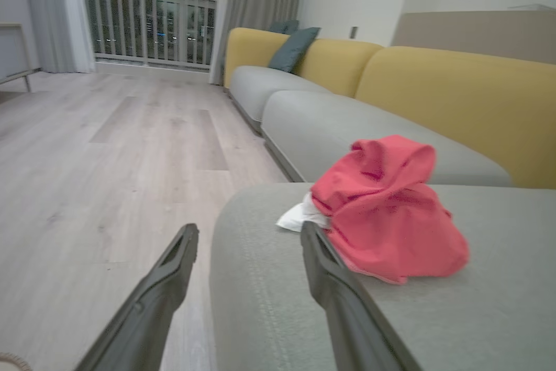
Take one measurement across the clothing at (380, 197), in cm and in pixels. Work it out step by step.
Real size ≈ 16.1 cm
Endpoints: (361, 140), (408, 276)
Size in pixels = √((408 - 361)² + (276 - 140)²) = 144 px
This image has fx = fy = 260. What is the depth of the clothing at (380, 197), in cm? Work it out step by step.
Distance from the camera = focal length · real size / size in pixels = 260 · 16.1 / 144 = 29.1 cm
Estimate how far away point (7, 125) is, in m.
1.521
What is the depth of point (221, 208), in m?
1.038
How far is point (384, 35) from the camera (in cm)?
195.1
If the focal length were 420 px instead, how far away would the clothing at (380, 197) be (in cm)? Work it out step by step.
Distance from the camera = focal length · real size / size in pixels = 420 · 16.1 / 144 = 47.0 cm
